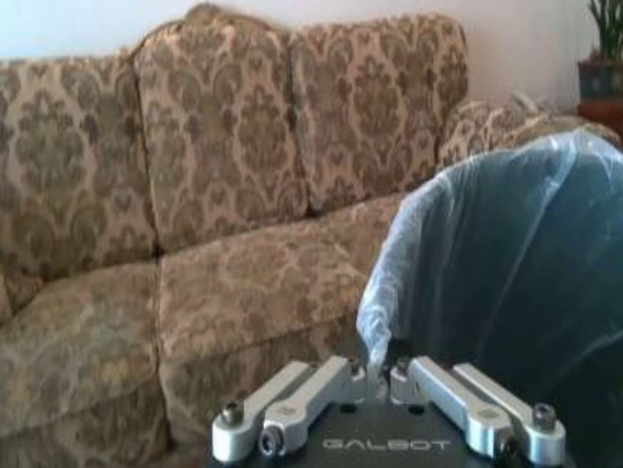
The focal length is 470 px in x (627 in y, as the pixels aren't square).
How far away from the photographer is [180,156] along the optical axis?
5.223ft

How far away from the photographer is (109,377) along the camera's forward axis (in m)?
1.063

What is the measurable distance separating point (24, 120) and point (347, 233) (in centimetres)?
102.0

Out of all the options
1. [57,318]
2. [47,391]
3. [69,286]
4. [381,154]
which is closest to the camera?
[47,391]

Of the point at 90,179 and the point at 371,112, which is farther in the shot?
the point at 371,112

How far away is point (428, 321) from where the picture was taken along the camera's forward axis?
0.274m

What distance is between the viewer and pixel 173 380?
3.537ft

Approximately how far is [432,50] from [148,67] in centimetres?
105.7

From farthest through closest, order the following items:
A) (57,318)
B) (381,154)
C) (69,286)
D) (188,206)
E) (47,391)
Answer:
(381,154) > (188,206) > (69,286) > (57,318) > (47,391)

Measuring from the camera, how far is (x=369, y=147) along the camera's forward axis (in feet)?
5.705

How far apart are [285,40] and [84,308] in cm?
94.5

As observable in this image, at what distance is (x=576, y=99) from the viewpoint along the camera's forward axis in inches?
95.92

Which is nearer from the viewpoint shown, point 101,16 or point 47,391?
point 47,391

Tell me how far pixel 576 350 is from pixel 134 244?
1.476 m

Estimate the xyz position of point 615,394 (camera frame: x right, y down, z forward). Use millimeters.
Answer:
(182, 72, 268)

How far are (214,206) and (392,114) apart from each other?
71.1 centimetres

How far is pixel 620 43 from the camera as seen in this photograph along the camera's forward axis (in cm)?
217.2

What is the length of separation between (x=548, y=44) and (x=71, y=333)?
233.5 cm

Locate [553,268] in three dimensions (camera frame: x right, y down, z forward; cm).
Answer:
(14.9, 1.6, 27.6)

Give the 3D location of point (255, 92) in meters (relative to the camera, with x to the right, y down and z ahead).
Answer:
(-0.197, -0.382, 1.651)

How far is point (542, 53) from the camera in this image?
2310 millimetres

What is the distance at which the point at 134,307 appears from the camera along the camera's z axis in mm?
1295

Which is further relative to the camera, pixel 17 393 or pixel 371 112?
pixel 371 112
